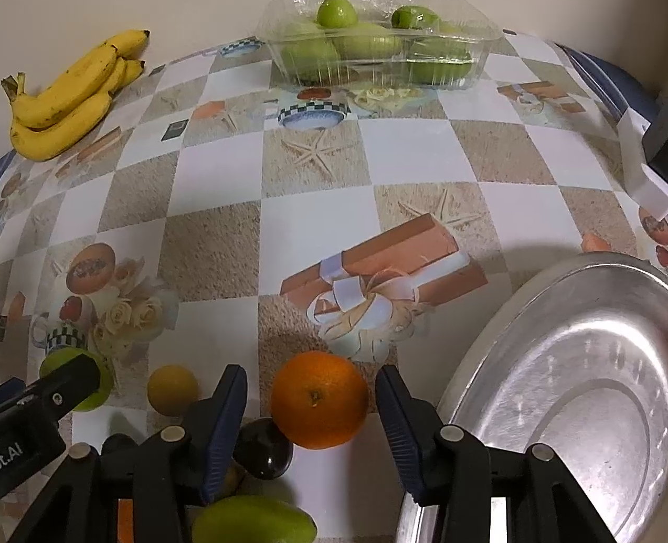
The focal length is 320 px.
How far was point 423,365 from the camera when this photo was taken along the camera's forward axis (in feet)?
0.468

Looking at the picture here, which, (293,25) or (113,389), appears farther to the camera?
(293,25)

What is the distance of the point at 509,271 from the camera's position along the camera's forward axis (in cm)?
15.7

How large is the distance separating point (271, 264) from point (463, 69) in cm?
21.4

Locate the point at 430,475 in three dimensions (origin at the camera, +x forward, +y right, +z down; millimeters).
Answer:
(64, 24, 49)

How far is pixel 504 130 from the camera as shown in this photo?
0.201m

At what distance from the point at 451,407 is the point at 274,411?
6.8 cm

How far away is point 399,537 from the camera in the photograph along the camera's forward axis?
0.280 ft

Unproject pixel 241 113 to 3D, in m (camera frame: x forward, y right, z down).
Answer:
(0.227, -0.071, -0.128)

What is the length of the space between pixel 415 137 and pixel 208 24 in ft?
0.950

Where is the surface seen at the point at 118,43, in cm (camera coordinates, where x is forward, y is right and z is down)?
(23.3, -23.3, -26.5)

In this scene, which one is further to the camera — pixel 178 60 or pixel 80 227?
pixel 178 60

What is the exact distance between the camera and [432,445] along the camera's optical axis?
7.1cm

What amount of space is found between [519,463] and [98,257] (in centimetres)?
25.6

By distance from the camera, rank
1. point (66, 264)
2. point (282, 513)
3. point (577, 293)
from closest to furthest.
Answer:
point (282, 513), point (577, 293), point (66, 264)

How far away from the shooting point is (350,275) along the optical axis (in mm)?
164

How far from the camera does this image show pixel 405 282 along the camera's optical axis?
6.29 inches

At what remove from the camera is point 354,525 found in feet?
0.373

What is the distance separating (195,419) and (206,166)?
0.180 metres

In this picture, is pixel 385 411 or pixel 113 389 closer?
pixel 385 411

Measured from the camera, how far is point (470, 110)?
21.1cm

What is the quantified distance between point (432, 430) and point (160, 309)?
6.13 inches

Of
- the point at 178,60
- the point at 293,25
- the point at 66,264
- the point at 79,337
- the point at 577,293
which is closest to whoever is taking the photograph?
the point at 577,293
